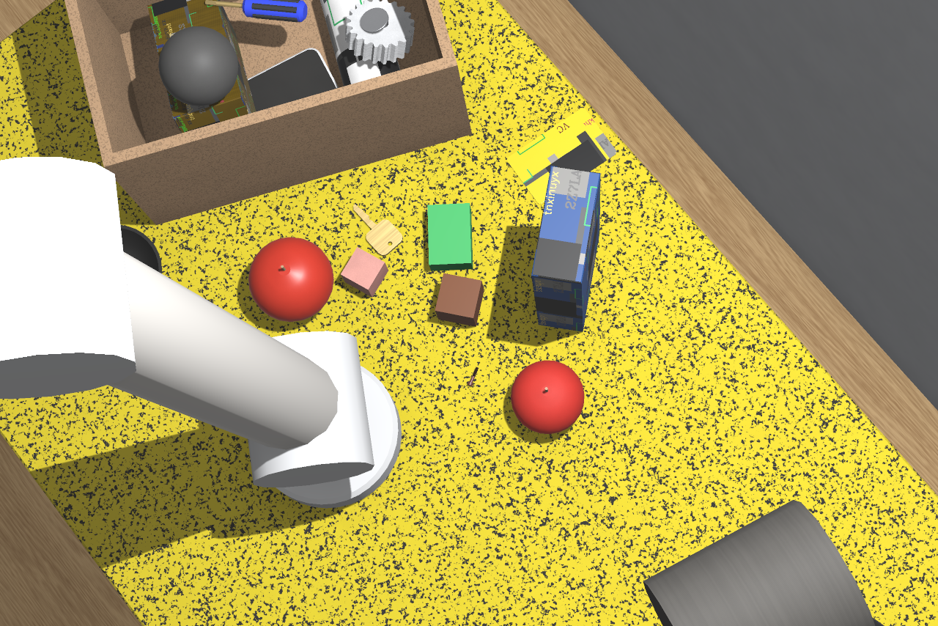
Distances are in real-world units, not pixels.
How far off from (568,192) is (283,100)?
34.2cm

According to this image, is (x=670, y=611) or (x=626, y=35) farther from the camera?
(x=626, y=35)

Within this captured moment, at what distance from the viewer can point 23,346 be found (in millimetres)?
848

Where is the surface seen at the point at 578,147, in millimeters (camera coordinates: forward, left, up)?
(1527, -99, 150)

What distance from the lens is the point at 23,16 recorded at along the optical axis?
2487mm

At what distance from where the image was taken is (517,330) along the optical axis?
1.49 meters

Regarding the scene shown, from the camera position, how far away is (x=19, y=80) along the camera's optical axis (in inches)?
62.30

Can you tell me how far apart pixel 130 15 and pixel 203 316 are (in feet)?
1.95

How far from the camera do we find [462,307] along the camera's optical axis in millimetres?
1466

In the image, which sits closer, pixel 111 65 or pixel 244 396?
pixel 244 396

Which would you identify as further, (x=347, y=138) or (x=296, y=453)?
(x=347, y=138)

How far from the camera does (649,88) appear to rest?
7.812ft

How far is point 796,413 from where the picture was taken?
145.9 centimetres

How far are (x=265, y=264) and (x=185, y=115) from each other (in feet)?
0.47

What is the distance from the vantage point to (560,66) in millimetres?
2409

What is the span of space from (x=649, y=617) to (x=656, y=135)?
3.544 ft

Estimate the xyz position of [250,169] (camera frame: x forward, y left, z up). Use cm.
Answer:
(147.1, 19.0, 12.5)
